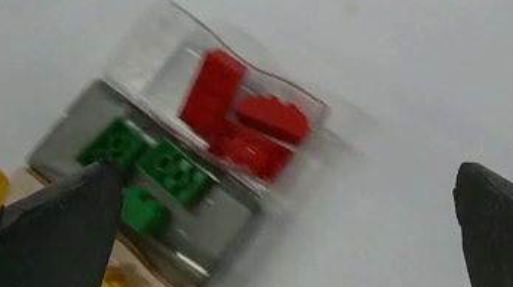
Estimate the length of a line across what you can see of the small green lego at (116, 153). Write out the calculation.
True span ≈ 4.0 cm
Edges: (98, 135), (133, 169)
Span in pixels = √((133 - 98)² + (169 - 135)²) = 49 px
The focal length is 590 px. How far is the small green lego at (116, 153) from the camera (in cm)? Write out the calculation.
Distance = focal length × true span / span in pixels = 590 × 4.0 / 49 = 48.2 cm
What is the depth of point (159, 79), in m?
0.50
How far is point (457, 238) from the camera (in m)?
0.44
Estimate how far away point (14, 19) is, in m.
0.53
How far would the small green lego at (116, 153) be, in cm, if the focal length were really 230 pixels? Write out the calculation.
Distance = focal length × true span / span in pixels = 230 × 4.0 / 49 = 18.8 cm
